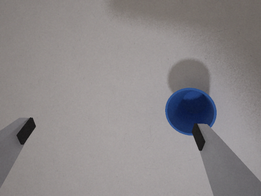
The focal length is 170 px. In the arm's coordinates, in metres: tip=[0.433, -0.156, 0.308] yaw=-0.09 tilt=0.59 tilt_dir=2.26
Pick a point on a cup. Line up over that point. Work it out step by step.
Cup: pixel (189, 109)
Where the gripper would land: (176, 89)
Gap right in the image: about 0.027 m
Gap up in the image: about -0.036 m
Image right, in the arm's axes = (cos(yaw), sin(yaw)) = (cos(-0.09), sin(-0.09)) = (0.996, -0.090)
Image up, in the arm's axes = (-sin(yaw), cos(yaw)) = (0.090, 0.996)
Move = gap right * image right + gap up * image up = 0.027 * (0.996, -0.090) + (-0.036) * (0.090, 0.996) = (0.024, -0.038) m
New position = tip + move = (0.433, -0.156) + (0.024, -0.038) = (0.457, -0.194) m
Distance to move = sqrt(0.024^2 + (-0.038)^2) = 0.045 m
Lined up before the move (within 0.02 m)? 0.045 >= 0.02, so no
